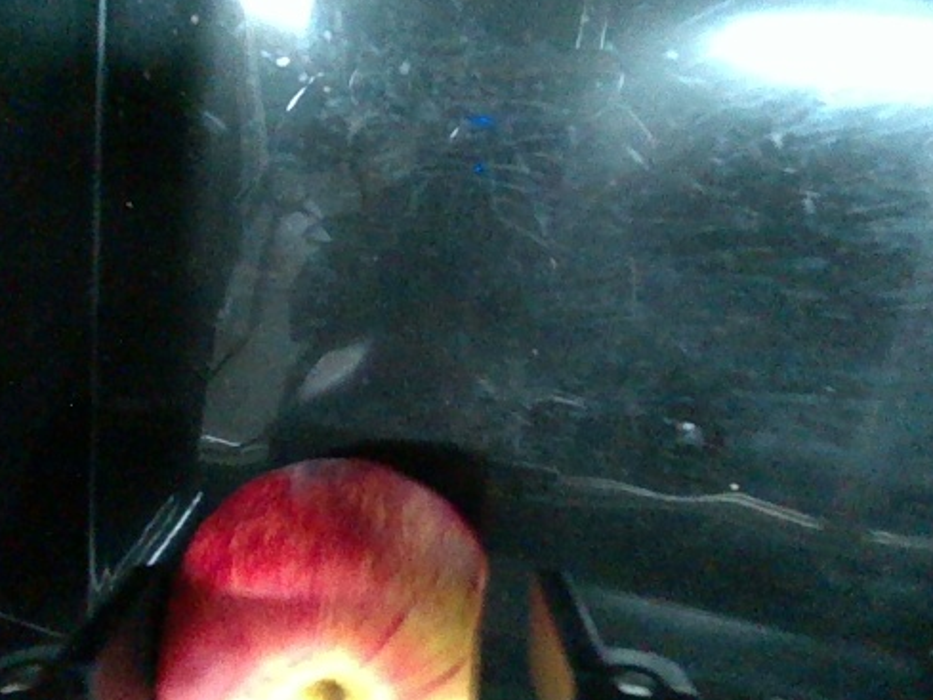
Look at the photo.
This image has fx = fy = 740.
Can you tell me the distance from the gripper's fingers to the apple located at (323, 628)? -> around 3.3 cm
